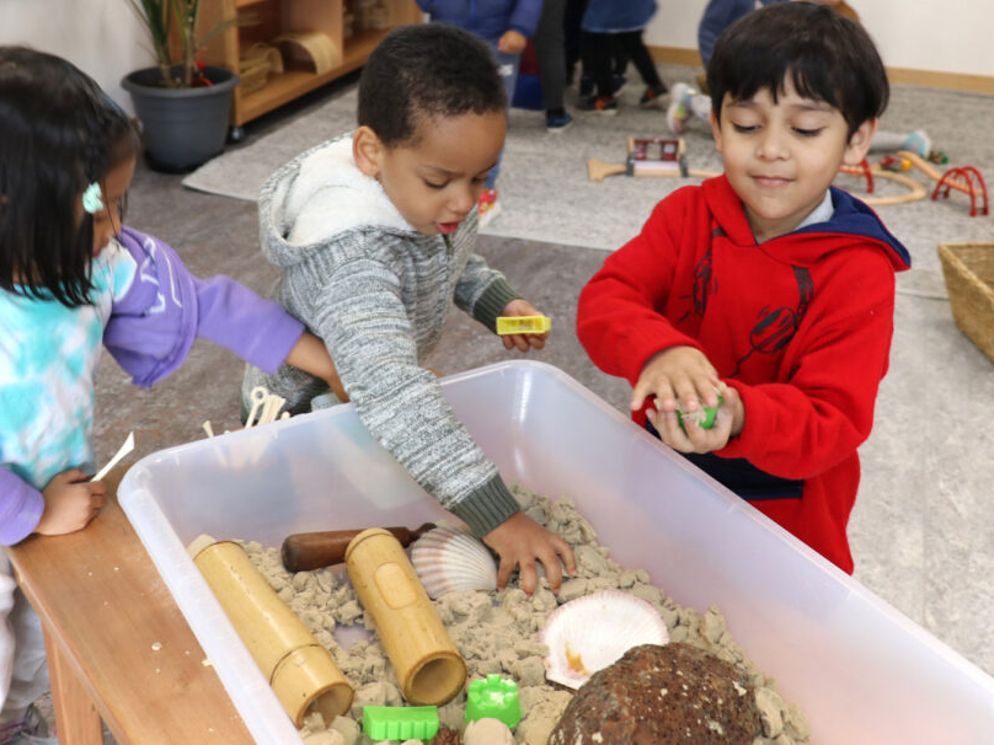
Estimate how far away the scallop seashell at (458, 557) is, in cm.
89.5
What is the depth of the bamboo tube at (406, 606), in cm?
79.4
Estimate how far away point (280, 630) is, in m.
0.75
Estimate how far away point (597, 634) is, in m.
0.85
